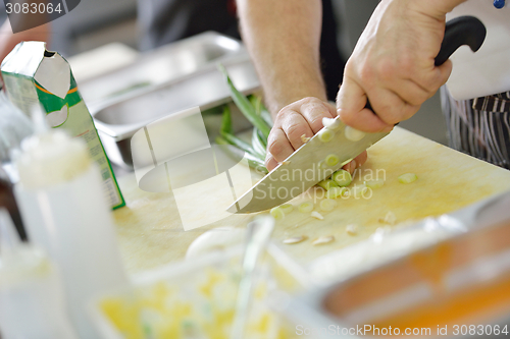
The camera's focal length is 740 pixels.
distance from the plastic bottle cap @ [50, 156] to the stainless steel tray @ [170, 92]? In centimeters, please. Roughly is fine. 57 cm
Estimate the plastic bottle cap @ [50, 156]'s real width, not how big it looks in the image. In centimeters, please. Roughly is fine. 5 cm
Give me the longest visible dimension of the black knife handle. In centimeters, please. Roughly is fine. 14 cm
